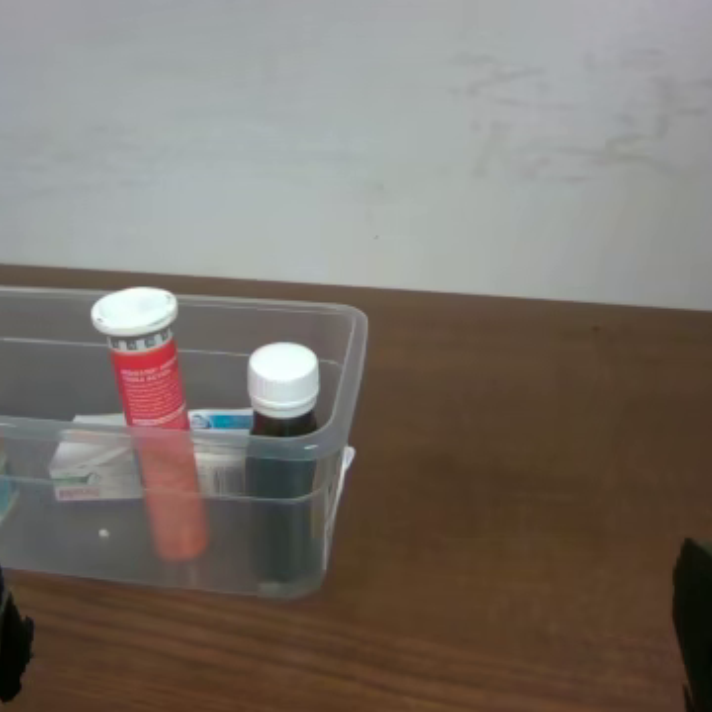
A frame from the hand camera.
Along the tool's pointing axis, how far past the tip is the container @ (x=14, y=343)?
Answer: 29.3 centimetres
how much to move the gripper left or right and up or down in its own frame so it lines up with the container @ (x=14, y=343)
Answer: 19.0 centimetres to the left, then 8.9 centimetres down
